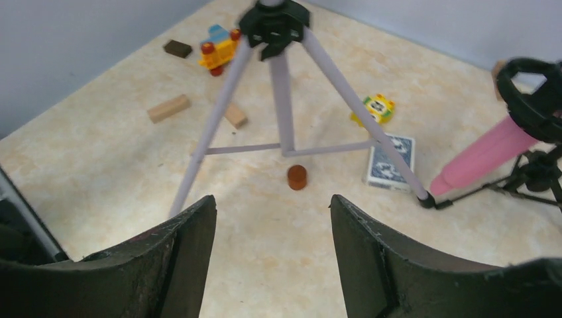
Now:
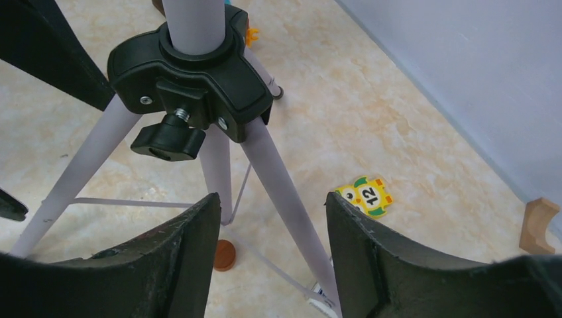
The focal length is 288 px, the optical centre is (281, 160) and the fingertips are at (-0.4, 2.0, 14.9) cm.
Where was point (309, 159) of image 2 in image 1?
[325, 103]
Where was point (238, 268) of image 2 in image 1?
[311, 183]
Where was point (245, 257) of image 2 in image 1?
[312, 175]
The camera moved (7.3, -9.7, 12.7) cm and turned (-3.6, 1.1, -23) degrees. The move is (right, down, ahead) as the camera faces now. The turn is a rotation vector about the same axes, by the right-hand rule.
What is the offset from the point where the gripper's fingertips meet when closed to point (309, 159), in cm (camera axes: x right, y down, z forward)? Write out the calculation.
In image 1: (325, 103)
Lens distortion: small
Without the rotation = (325, 103) rotated by (3.6, -1.1, 23) degrees = (343, 106)
Shift in y = 106 − 159 = -53 px
Pixels from centre = 106 − 160 = -54 px
Depth = (focal length × move down − pixels from centre × move ahead) / shift = (288 × (-9.7) − (-54) × 12.7) / (-53) = (-2793.6 − (-685.8)) / (-53) = -2107.8 / (-53) = 39.8 cm
Right of the camera = (x − centre x) × depth / focal length = (309 − 281) × 39.8 / 288 = 3.9 cm
Down from the camera = (y − centre y) × depth / focal length = (159 − 160) × 39.8 / 288 = -0.1 cm
From the fingertips = (right, down, depth) − fingertips = (3.9, -0.1, 39.8) − (-0.4, 2.0, 14.9) = (4.3, -2.1, 24.9) cm
Between the fingers? no
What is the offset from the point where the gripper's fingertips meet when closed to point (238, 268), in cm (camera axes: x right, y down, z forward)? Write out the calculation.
In image 1: (311, 183)
Lens distortion: small
Without the rotation = (311, 183) rotated by (3.6, -1.1, 23) degrees = (298, 174)
Shift in y = 174 − 268 = -94 px
Pixels from centre = 174 − 160 = 14 px
Depth = (focal length × move down − pixels from centre × move ahead) / shift = (288 × (-9.7) − 14 × 12.7) / (-94) = (-2793.6 − 177.8) / (-94) = -2971.4 / (-94) = 31.6 cm
Right of the camera = (x − centre x) × depth / focal length = (238 − 281) × 31.6 / 288 = -4.7 cm
Down from the camera = (y − centre y) × depth / focal length = (268 − 160) × 31.6 / 288 = 11.9 cm
From the fingertips = (right, down, depth) − fingertips = (-4.7, 11.9, 31.6) − (-0.4, 2.0, 14.9) = (-4.3, 9.9, 16.7) cm
Between the fingers? no
